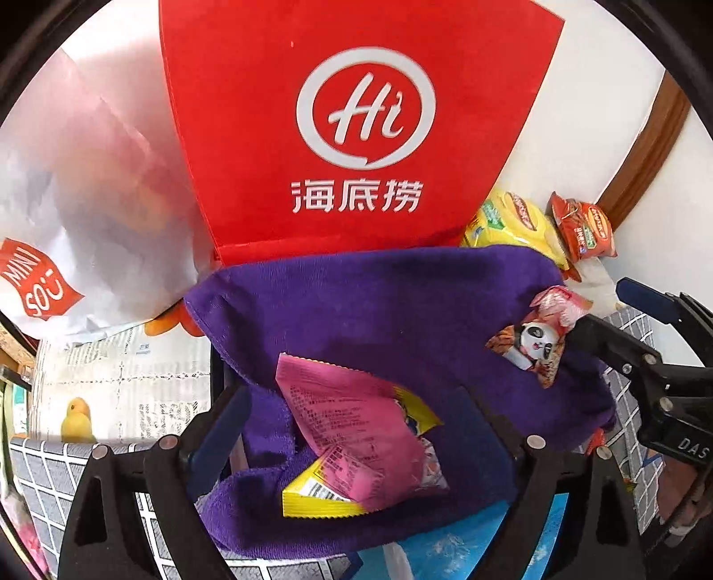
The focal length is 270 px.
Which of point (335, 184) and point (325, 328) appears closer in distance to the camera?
point (335, 184)

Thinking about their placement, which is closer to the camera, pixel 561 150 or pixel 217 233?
pixel 217 233

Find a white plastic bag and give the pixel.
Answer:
[89,179]

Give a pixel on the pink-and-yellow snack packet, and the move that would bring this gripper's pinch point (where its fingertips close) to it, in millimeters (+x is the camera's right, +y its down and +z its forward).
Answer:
[357,446], offset (3, 29, -13)

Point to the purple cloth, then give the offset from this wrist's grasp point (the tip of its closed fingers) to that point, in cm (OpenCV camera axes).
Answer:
(379, 304), offset (2.5, -4.0, 10.5)

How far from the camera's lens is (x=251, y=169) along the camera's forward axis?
14.9 cm

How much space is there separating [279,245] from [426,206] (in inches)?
4.77

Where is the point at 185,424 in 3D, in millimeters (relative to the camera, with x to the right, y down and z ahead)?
(-125, 87, 166)

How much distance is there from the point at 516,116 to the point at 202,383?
1.004 ft

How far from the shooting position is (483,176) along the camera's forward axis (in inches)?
7.00

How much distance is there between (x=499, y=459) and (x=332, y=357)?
0.155 meters

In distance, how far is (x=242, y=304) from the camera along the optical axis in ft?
0.663

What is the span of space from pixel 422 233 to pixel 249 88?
0.175 metres

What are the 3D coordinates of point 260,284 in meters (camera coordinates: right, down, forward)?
(-0.072, -0.020, 0.210)

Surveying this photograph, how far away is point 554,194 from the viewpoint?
0.349 m

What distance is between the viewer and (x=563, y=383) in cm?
20.4

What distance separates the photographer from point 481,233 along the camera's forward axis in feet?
0.852

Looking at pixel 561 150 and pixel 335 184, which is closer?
pixel 335 184

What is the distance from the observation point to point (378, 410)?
132 millimetres

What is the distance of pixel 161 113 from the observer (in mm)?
148
